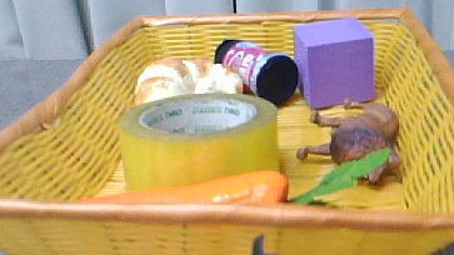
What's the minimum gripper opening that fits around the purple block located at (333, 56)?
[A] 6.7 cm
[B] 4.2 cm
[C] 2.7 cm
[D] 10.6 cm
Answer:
[A] 6.7 cm
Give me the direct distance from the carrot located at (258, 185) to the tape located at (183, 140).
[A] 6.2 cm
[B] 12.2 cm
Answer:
[A] 6.2 cm
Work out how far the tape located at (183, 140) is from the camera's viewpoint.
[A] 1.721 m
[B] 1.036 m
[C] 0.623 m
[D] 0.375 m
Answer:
[D] 0.375 m
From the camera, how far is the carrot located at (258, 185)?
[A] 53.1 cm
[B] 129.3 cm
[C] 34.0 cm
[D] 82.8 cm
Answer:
[C] 34.0 cm
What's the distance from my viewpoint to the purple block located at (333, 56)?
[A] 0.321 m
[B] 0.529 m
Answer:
[B] 0.529 m
